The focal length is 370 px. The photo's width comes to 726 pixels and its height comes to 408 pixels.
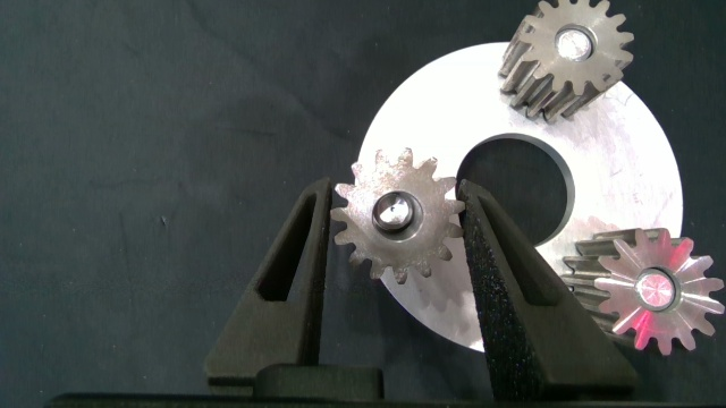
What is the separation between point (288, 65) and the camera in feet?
0.590

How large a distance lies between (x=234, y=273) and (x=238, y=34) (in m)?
0.118

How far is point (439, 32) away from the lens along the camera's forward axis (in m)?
0.178

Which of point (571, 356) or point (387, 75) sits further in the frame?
point (387, 75)

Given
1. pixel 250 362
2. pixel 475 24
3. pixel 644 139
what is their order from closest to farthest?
1. pixel 250 362
2. pixel 644 139
3. pixel 475 24

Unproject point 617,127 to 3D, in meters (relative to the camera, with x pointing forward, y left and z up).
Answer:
(0.157, -0.110, 0.033)

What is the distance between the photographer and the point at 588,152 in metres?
0.157

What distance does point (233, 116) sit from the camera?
0.178 meters

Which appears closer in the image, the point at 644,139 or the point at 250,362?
the point at 250,362

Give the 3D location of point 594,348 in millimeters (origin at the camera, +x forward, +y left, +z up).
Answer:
(68, -44, -27)

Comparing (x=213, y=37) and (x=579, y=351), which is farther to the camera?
(x=213, y=37)

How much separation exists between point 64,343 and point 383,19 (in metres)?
0.214

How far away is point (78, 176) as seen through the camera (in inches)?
7.00

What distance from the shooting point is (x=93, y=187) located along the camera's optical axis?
0.579 ft

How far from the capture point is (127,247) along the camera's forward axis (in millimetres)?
171

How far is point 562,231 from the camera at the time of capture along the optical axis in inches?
6.00

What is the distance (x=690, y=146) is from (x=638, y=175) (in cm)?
3.4

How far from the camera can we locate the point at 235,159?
0.174m

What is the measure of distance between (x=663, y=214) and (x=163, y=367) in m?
0.224

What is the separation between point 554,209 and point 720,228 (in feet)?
0.232

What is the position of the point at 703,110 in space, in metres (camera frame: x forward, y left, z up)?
(0.165, -0.154, 0.042)

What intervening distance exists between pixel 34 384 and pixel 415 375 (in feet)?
0.560

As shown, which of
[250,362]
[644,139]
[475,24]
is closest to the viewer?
[250,362]
